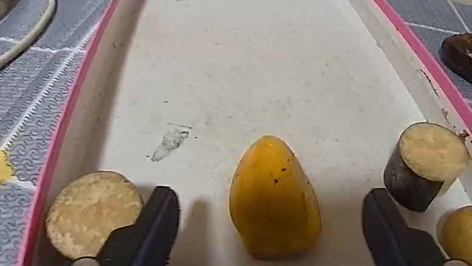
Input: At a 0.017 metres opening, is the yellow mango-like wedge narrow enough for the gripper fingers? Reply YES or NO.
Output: NO
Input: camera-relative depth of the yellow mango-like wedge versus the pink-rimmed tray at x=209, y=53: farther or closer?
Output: closer
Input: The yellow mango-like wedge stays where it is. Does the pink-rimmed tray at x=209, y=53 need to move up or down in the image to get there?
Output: down
